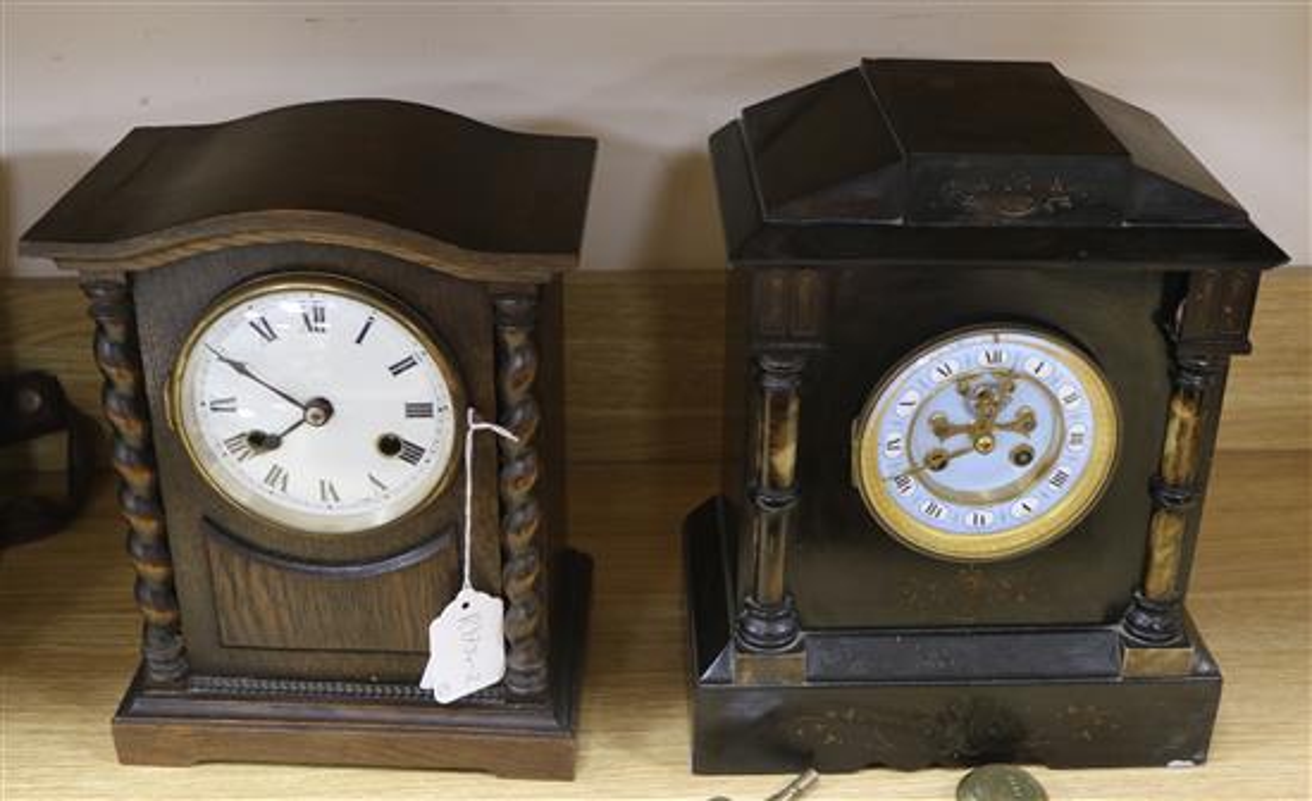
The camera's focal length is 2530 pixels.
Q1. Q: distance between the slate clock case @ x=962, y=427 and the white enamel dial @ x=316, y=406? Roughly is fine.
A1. 0.3 m

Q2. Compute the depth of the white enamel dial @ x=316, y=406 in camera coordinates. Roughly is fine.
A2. 1.2 m

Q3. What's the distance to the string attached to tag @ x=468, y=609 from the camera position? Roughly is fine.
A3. 1.3 m

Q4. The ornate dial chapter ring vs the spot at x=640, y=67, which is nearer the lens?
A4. The ornate dial chapter ring

